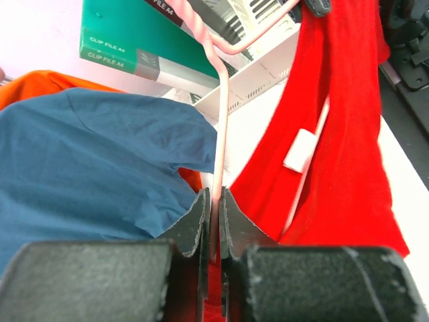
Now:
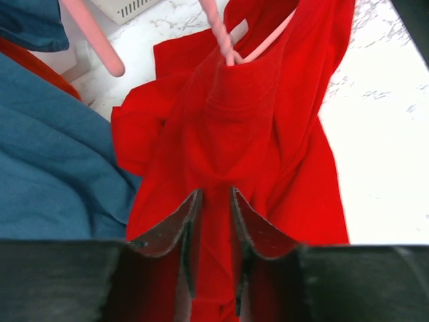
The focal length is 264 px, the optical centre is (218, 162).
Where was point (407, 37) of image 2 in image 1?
[388, 128]
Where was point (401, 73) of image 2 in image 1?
[385, 150]
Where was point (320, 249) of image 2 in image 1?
on the gripper
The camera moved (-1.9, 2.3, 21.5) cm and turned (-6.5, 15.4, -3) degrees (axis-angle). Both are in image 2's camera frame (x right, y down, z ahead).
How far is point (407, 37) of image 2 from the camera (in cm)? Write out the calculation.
Same point in image 1: (388, 128)
Lens distortion: small
Corrected for the turn = (388, 128) rotated by (6.5, -15.4, 3) degrees = (305, 109)
Disparity in x = 305 - 407 = -102 px
Pixels from centre = 305 - 218 = 87 px
Depth = (focal length * move right - pixels from centre * move ahead) / disparity = (264 * (-1.9) - 87 * 21.5) / (-102) = (-501.6 - 1870.5) / (-102) = -2372.1 / (-102) = 23.3 cm
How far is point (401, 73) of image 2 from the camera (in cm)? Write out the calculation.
Same point in image 1: (385, 150)
Lens distortion: small
Corrected for the turn = (385, 150) rotated by (6.5, -15.4, 3) degrees = (300, 129)
Disparity in x = 300 - 401 = -101 px
Pixels from centre = 300 - 218 = 82 px
Depth = (focal length * move right - pixels from centre * move ahead) / disparity = (264 * (-1.9) - 82 * 21.5) / (-101) = (-501.6 - 1763) / (-101) = -2264.6 / (-101) = 22.4 cm
